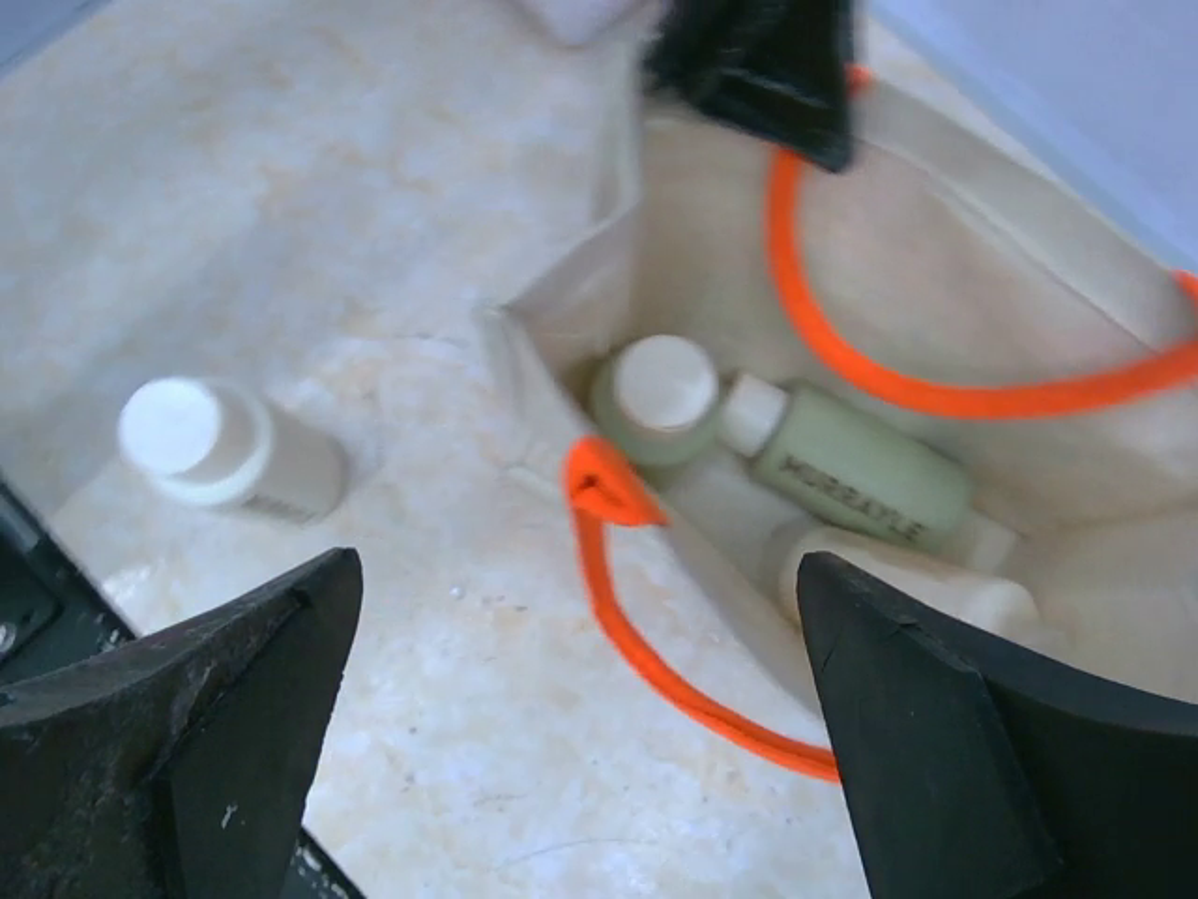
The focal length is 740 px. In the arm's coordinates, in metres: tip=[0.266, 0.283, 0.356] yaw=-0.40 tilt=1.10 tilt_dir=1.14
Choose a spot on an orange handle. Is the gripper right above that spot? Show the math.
Orange handle: at (605, 491)
Where the gripper would land: (560, 605)
Gap right in the image: about 0.013 m
Gap up in the image: about 0.034 m
Image right, in the arm's axes = (cos(yaw), sin(yaw)) = (cos(-0.40), sin(-0.40)) = (0.921, -0.389)
Image up, in the arm's axes = (-sin(yaw), cos(yaw)) = (0.389, 0.921)
Move = gap right * image right + gap up * image up = 0.013 * (0.921, -0.389) + 0.034 * (0.389, 0.921) = (0.025, 0.026) m
Target = tip + move = (0.266, 0.283) + (0.025, 0.026) = (0.291, 0.309) m
Length of the move = sqrt(0.025^2 + 0.026^2) = 0.036 m
Lined up (within 0.02 m)? 0.036 >= 0.02, so no
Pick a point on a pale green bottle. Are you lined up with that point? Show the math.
Pale green bottle: at (656, 394)
Where the gripper would land: (560, 605)
Gap right in the image: about 0.042 m
Gap up in the image: about 0.094 m
Image right, in the arm's axes = (cos(yaw), sin(yaw)) = (cos(-0.40), sin(-0.40)) = (0.921, -0.389)
Image up, in the arm's axes = (-sin(yaw), cos(yaw)) = (0.389, 0.921)
Move = gap right * image right + gap up * image up = 0.042 * (0.921, -0.389) + 0.094 * (0.389, 0.921) = (0.075, 0.070) m
Target = tip + move = (0.266, 0.283) + (0.075, 0.070) = (0.341, 0.353) m
Length of the move = sqrt(0.075^2 + 0.070^2) = 0.103 m
Lined up (within 0.02 m)? 0.103 >= 0.02, so no
